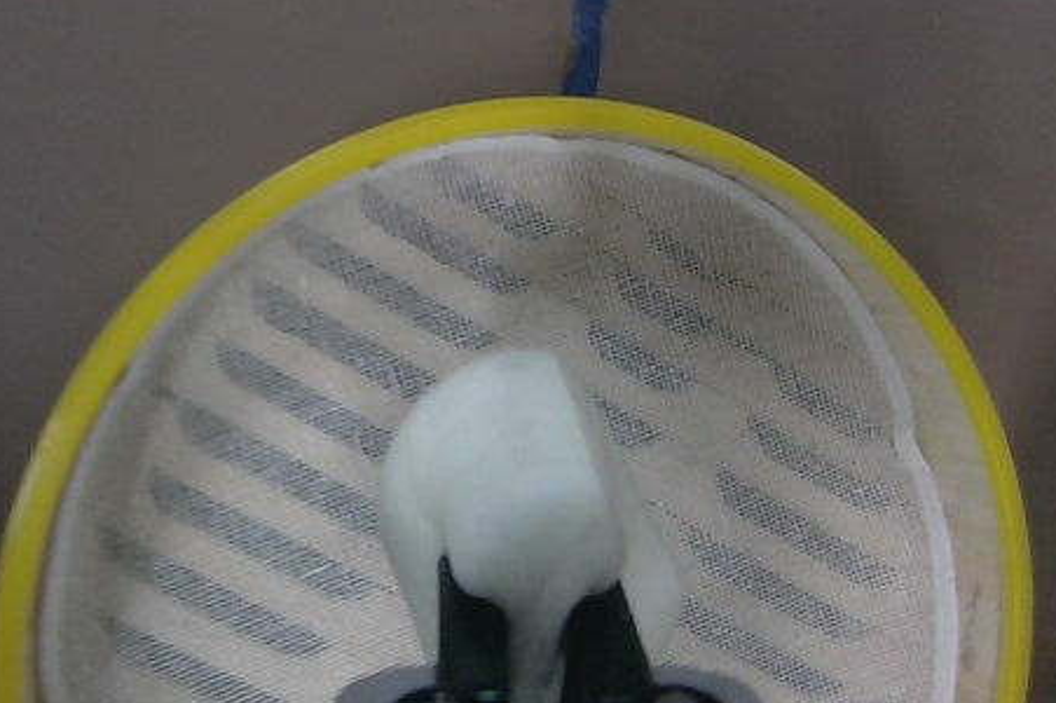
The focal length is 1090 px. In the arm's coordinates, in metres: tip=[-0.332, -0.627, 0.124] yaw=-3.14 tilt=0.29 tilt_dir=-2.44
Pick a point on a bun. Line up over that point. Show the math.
Bun: pixel (509, 479)
Where the gripper would land: (521, 626)
Gap right in the image ≈ 0.006 m
Gap up in the image ≈ 0.018 m
Image right, in the arm's axes = (cos(yaw), sin(yaw)) = (cos(-3.14), sin(-3.14)) = (-1.000, -0.002)
Image up, in the arm's axes = (-sin(yaw), cos(yaw)) = (0.002, -1.000)
Move = gap right · image right + gap up · image up = 0.006 · (-1.000, -0.002) + 0.018 · (0.002, -1.000) = (-0.006, -0.018) m
Target = tip + move = (-0.332, -0.627) + (-0.006, -0.018) = (-0.338, -0.645) m
Distance to move = √((-0.006)² + (-0.018)²) = 0.019 m
Lined up before moving (within 0.02 m)? 0.019 < 0.02, so yes
